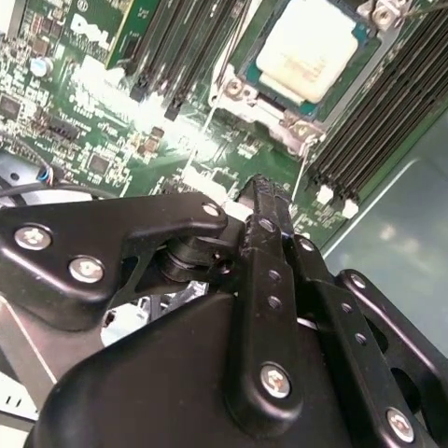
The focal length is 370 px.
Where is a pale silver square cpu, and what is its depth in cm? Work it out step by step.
Position in the image: (314, 56)
Endpoints: (273, 28), (342, 71)
Apparent size = sqrt((342 - 273)^2 + (71 - 28)^2) = 81 px
Physical size: about 4.3 cm
Distance = focal length * physical size / apparent size = 370 * 4.3 / 81 = 19.6 cm
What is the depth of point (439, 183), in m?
0.200
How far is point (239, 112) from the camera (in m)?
0.203
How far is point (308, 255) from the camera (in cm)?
12.3
